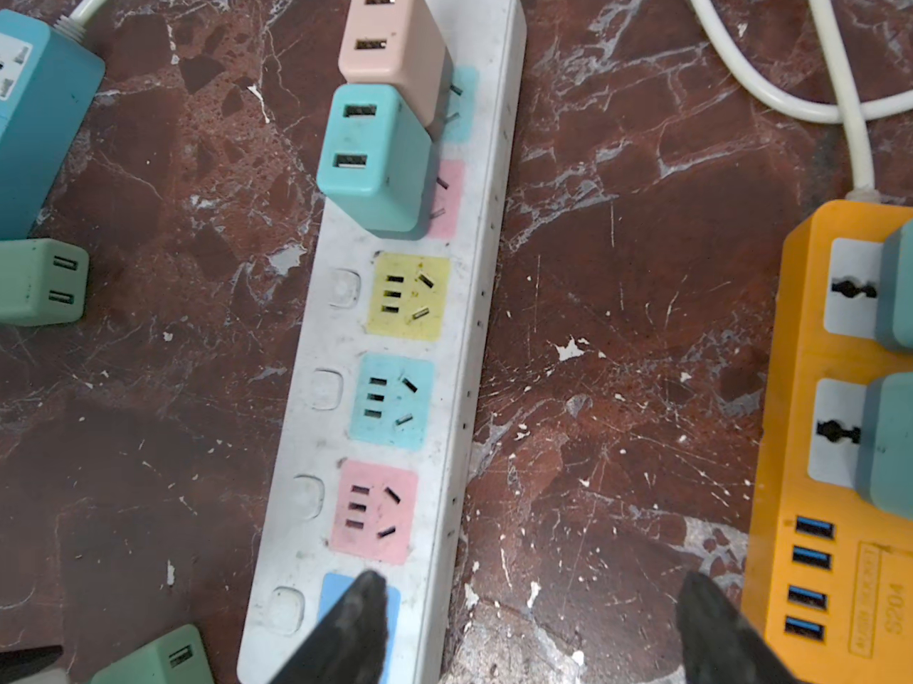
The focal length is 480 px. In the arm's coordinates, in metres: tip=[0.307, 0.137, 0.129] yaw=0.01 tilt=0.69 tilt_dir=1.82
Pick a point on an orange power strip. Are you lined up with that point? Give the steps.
Orange power strip: pixel (897, 659)
Spot straight below the gripper: (574, 497)
Gap right in the image ~ 0.107 m
Gap up in the image ~ -0.041 m
Image right, in the arm's axes = (cos(yaw), sin(yaw)) = (cos(0.01), sin(0.01)) = (1.000, 0.010)
Image up, in the arm's axes = (-sin(yaw), cos(yaw)) = (-0.010, 1.000)
Move = gap right * image right + gap up * image up = 0.107 * (1.000, 0.010) + (-0.041) * (-0.010, 1.000) = (0.107, -0.040) m
Goal = tip + move = (0.307, 0.137) + (0.107, -0.040) = (0.414, 0.097) m
Length of the move = sqrt(0.107**2 + (-0.040)**2) = 0.114 m
Lined up (within 0.02 m)? 0.114 >= 0.02, so no
